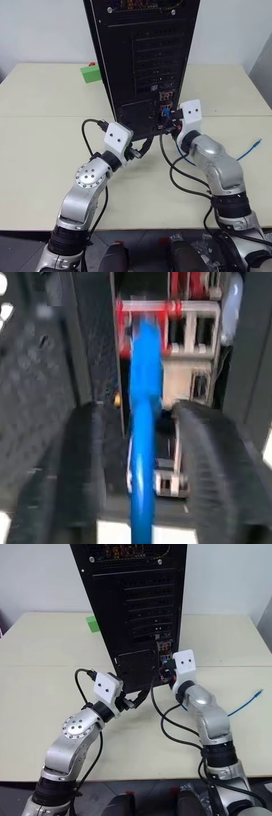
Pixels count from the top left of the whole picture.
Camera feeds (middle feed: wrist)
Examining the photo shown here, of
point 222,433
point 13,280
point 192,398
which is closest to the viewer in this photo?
point 222,433

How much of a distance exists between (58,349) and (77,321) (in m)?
0.014

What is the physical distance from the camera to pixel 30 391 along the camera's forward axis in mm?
140

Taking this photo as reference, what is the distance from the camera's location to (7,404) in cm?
14.6

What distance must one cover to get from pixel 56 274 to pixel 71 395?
0.163 feet

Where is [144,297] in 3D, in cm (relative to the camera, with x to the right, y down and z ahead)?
(0.3, -3.4, 11.1)

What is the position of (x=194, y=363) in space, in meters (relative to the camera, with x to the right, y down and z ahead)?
(0.020, -0.015, 0.128)

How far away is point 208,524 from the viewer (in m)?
0.072

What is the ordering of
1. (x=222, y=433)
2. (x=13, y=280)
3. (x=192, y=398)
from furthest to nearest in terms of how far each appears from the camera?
(x=192, y=398) → (x=13, y=280) → (x=222, y=433)

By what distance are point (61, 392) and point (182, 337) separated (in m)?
0.051

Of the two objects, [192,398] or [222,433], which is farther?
[192,398]

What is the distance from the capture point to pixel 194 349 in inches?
4.87

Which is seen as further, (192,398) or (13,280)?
(192,398)

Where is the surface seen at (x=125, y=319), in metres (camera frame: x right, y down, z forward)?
(-0.003, -0.029, 0.117)

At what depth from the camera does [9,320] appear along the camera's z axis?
0.117 metres

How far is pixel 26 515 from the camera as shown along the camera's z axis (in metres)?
0.061

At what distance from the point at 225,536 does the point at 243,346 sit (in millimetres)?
71

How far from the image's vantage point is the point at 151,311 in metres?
0.114

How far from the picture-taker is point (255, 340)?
0.388 ft

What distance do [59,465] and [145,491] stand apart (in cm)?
2.5

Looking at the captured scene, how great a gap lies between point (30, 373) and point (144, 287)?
5.4 cm

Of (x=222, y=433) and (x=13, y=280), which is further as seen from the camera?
(x=13, y=280)

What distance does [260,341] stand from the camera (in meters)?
0.118
